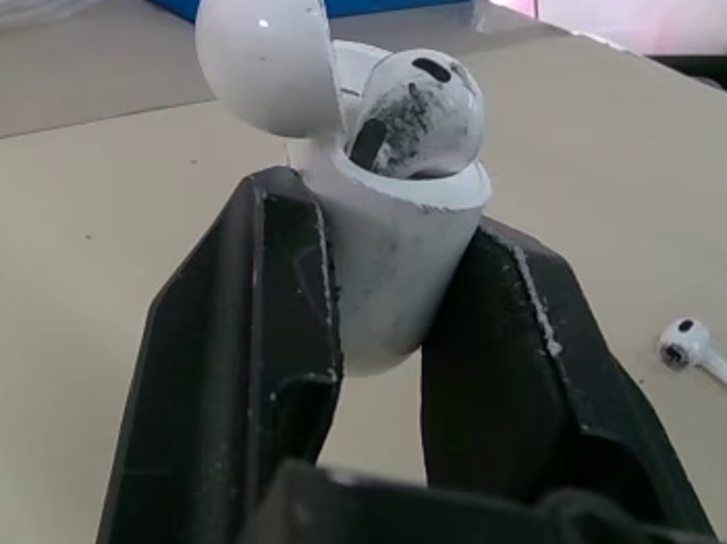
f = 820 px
What's the camera's distance to the surface at column 308, row 235? The surface at column 308, row 235 has a depth from the camera of 7.4 centimetres.
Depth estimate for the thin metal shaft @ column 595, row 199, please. This photo doesn't show any thin metal shaft.
How far from the camera would you say the surface at column 676, row 378 is? Looking through the camera, the surface at column 676, row 378 is about 28.2 centimetres away.
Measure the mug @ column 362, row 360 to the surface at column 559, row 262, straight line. I don't see the mug anywhere in the frame.
Where in the image do you see a white earbud case, and how far from the camera (in cm)? column 395, row 268, 8.0 centimetres
